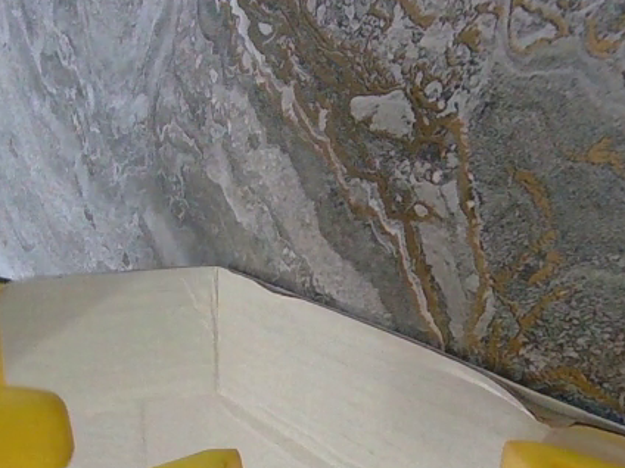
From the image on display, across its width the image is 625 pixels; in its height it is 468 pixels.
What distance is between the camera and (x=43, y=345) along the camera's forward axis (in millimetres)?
151

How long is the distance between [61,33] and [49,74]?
21mm

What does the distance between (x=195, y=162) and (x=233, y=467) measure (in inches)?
3.79

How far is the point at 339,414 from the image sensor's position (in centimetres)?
12.6

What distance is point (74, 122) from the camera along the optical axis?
23.1 centimetres

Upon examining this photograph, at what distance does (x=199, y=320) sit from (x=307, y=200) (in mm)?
54

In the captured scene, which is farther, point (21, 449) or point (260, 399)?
point (260, 399)

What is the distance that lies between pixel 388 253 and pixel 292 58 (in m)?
0.049

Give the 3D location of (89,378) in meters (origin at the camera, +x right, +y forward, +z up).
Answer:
(-0.059, 0.158, -0.039)

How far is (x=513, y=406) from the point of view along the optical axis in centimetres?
9.2

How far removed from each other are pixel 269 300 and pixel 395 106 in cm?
6.0

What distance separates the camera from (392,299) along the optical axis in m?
0.112

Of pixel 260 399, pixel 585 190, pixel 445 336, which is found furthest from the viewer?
pixel 260 399

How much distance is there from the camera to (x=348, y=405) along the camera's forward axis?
124mm

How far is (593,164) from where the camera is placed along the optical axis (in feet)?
0.259

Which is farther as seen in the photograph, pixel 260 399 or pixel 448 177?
pixel 260 399

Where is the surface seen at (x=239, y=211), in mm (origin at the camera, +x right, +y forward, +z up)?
(-18, 150, 6)

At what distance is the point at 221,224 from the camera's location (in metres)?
0.158

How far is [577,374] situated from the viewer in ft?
0.275

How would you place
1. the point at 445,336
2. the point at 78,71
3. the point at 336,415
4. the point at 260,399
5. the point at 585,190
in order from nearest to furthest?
the point at 585,190 < the point at 445,336 < the point at 336,415 < the point at 260,399 < the point at 78,71

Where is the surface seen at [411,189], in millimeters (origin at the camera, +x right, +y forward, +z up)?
(18, 106, 8)

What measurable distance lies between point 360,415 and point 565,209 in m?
0.063
